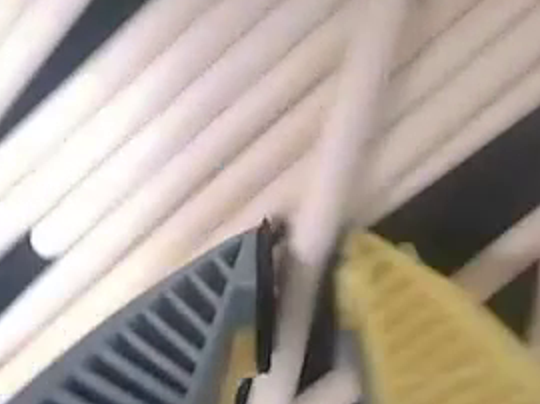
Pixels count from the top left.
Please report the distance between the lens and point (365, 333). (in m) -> About 0.112 m.
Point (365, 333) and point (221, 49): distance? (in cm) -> I get 4.6 cm.
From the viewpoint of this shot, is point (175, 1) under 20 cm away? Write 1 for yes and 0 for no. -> 1
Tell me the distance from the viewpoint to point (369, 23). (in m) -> Approximately 0.126 m.
